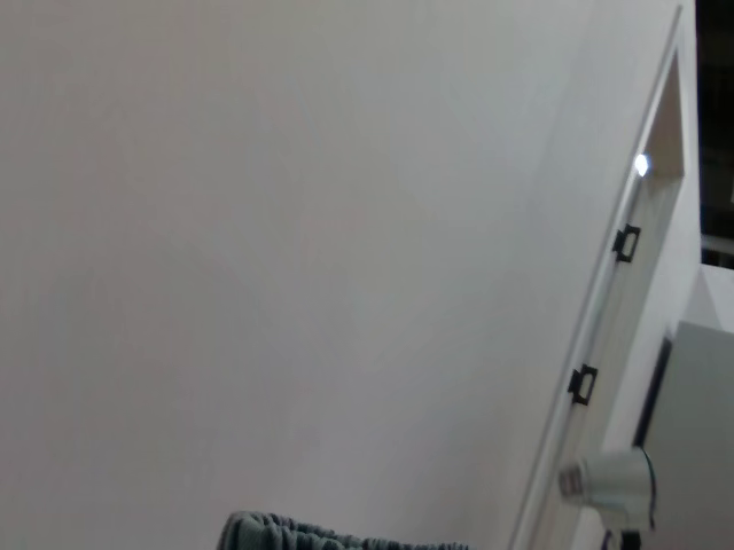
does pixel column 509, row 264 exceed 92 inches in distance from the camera No
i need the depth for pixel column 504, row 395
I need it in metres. 1.083 metres
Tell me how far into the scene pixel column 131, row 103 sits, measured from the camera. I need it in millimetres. 367 millimetres
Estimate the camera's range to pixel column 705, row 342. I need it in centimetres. 413.1 centimetres
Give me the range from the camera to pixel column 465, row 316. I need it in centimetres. 85.7 centimetres
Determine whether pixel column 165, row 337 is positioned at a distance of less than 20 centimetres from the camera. No
